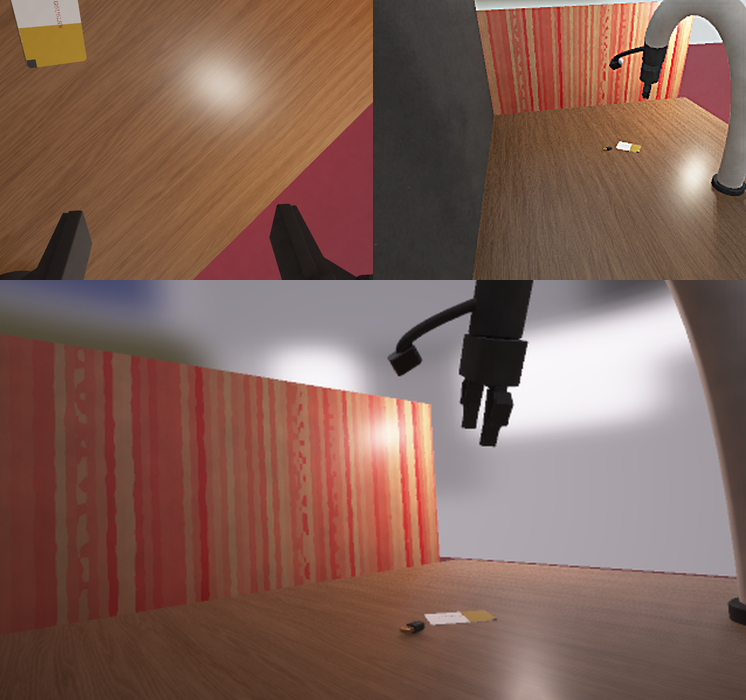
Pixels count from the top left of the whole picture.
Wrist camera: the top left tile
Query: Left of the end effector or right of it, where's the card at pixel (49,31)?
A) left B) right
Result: A) left
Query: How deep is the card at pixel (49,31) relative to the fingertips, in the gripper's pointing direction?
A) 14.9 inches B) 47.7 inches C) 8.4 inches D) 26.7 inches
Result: C) 8.4 inches
